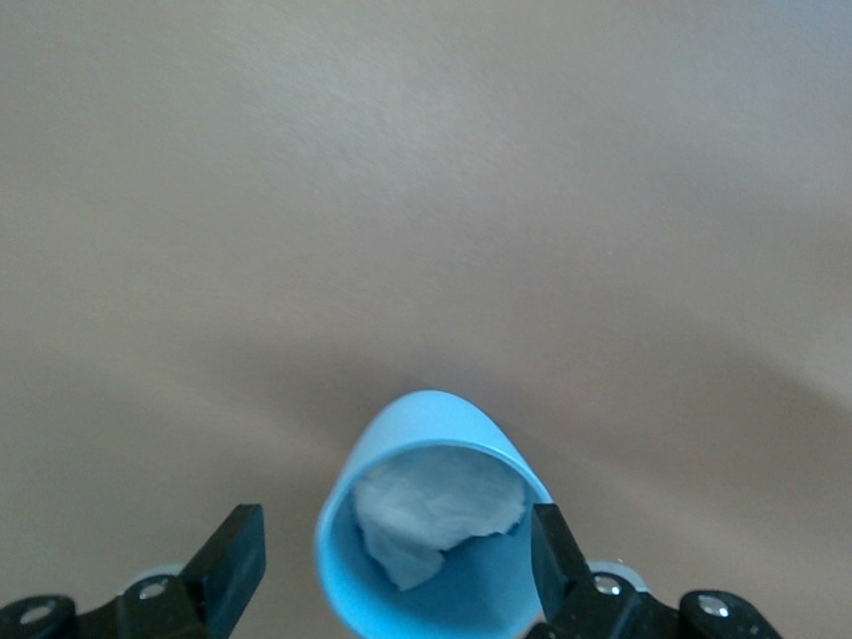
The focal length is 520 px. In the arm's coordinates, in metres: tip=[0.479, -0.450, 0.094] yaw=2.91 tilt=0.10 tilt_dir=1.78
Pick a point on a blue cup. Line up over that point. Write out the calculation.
Blue cup: pixel (481, 598)
Where the gripper would land: (400, 458)
Error right in the picture ~ 0.031 m
Error up in the picture ~ -0.052 m
Picture right, in the arm's axes = (cos(yaw), sin(yaw)) = (cos(2.91), sin(2.91)) = (-0.973, 0.230)
Picture up, in the arm's axes = (-sin(yaw), cos(yaw)) = (-0.230, -0.973)
Move = error right * picture right + error up * picture up = 0.031 * (-0.973, 0.230) + (-0.052) * (-0.230, -0.973) = (-0.018, 0.058) m
New position = tip + move = (0.479, -0.450) + (-0.018, 0.058) = (0.461, -0.392) m
Length of the move = sqrt((-0.018)**2 + 0.058**2) = 0.061 m
Lined up before moving (within 0.02 m)? 0.061 >= 0.02, so no
